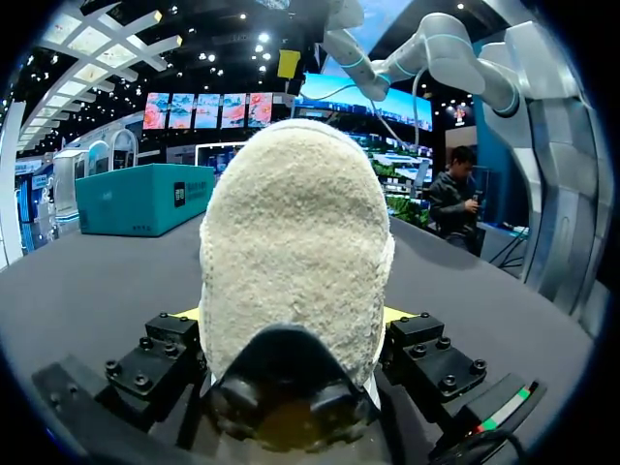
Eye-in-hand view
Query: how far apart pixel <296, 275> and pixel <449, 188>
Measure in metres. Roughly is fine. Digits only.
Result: 1.68
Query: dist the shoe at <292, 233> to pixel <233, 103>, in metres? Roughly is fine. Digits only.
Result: 6.36
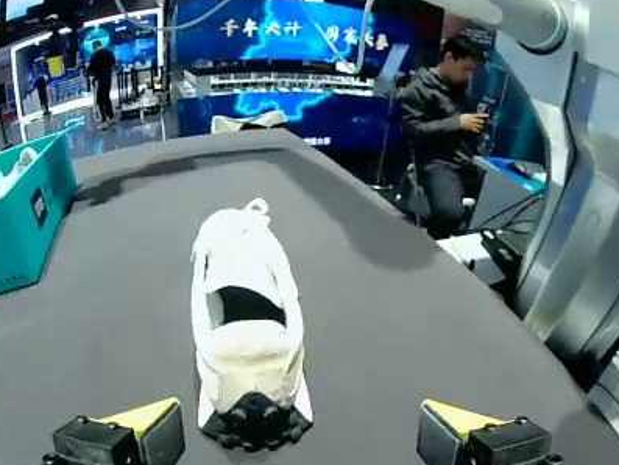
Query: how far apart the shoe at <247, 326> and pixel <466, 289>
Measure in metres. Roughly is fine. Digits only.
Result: 0.34
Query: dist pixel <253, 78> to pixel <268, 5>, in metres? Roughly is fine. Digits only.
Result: 0.61
